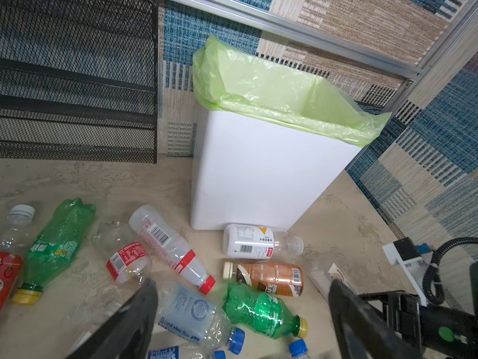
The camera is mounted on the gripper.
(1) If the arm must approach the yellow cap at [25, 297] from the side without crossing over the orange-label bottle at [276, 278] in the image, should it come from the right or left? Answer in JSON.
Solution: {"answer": "left"}
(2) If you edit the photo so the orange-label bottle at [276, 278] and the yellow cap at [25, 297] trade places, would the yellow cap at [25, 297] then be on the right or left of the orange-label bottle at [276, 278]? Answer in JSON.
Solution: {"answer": "right"}
